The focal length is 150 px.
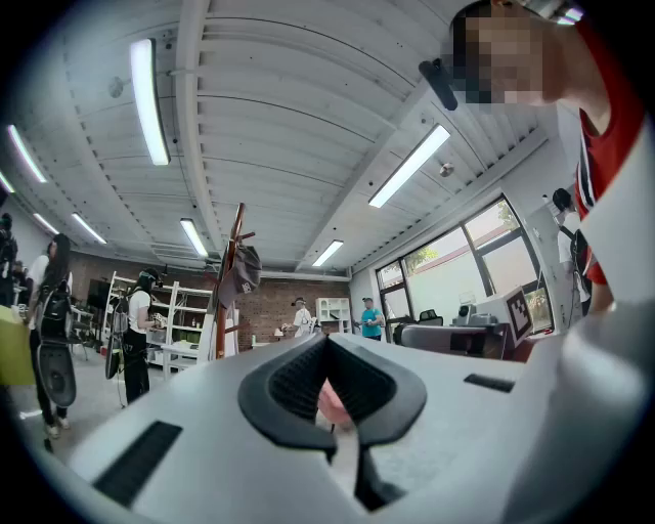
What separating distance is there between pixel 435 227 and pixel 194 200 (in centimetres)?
419.8

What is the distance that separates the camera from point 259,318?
346.3 centimetres

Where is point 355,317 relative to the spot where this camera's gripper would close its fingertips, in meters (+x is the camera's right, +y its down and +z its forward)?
(0.836, 1.735, 4.487)

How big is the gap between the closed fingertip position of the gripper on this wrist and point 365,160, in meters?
1.953

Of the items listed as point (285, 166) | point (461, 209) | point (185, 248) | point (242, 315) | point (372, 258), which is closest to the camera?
point (285, 166)

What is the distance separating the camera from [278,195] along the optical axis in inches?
81.44

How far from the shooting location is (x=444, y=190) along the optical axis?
2.079 metres

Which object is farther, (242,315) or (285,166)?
(242,315)

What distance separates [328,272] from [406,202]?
2956mm

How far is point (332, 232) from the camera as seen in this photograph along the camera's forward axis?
307.2 centimetres

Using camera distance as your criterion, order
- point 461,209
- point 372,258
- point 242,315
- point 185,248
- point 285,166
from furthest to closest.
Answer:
point 372,258 → point 242,315 → point 185,248 → point 461,209 → point 285,166

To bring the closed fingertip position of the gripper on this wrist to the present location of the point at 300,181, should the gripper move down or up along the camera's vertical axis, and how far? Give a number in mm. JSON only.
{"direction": "up", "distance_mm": 1089}

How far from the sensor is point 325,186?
200.3 centimetres

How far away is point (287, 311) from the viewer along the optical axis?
12.527 ft

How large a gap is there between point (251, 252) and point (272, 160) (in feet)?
4.898

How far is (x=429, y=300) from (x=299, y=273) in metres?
3.268

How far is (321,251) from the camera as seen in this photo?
376.7 cm

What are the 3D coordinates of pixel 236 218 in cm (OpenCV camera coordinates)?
(-43.2, -19.8, 65.5)

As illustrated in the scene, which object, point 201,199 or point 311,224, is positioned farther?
point 311,224

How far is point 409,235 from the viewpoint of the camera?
3072 millimetres

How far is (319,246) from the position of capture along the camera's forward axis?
3562 mm

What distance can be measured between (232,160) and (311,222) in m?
1.590

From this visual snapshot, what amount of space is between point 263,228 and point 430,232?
3.244 metres

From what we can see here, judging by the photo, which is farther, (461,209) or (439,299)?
(439,299)

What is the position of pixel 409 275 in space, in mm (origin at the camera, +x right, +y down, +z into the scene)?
(1999, 380, 3530)

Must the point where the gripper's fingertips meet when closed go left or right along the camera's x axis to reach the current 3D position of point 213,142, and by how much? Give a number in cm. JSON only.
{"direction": "left", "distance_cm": 124.8}

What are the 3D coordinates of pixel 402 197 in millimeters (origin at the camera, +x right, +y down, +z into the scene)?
(1191, -1021, 2242)
